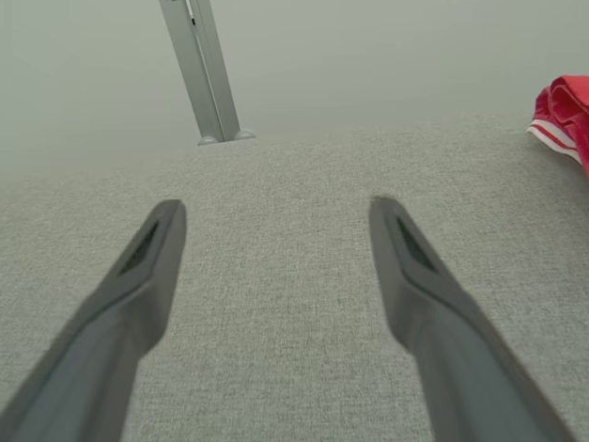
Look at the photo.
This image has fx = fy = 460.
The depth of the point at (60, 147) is 0.819 m.
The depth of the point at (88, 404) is 0.064 m.
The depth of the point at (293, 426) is 0.207 m.
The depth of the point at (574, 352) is 0.215 m.
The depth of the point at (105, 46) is 0.701 m.
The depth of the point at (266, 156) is 0.410 m.
